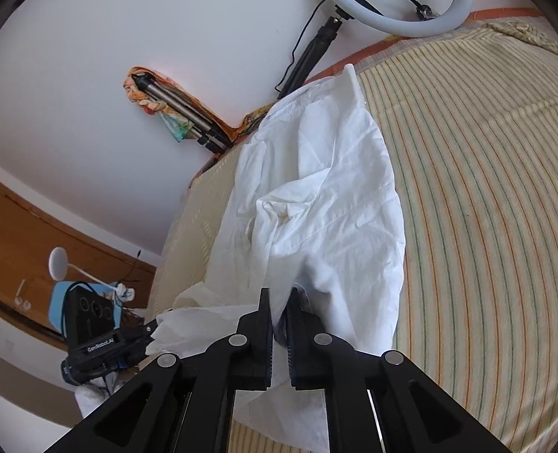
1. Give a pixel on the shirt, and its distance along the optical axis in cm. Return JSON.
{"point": [330, 196], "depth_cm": 18.6}
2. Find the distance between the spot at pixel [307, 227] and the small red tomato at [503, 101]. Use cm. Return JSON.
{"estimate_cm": null}
